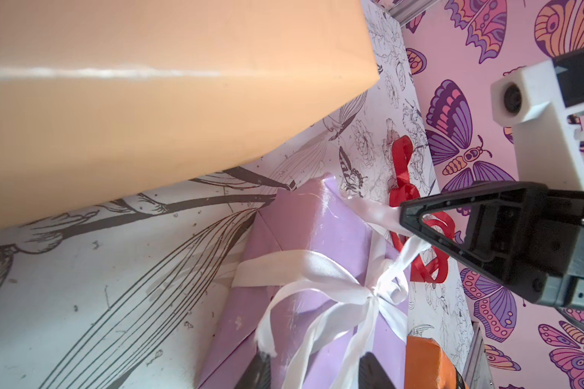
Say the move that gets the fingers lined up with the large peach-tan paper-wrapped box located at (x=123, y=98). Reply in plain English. 4.4 cm to the left and 8.6 cm up should do it.
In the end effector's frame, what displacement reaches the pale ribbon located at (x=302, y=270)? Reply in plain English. Roughly 0.8 cm to the left, 0.0 cm up and 5.6 cm forward.
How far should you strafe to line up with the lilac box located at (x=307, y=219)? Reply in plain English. Approximately 0.6 cm to the left.
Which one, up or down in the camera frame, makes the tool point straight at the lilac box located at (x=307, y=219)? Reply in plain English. Move up in the image.
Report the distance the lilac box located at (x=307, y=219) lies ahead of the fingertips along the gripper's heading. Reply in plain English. Close to 8.0 cm.
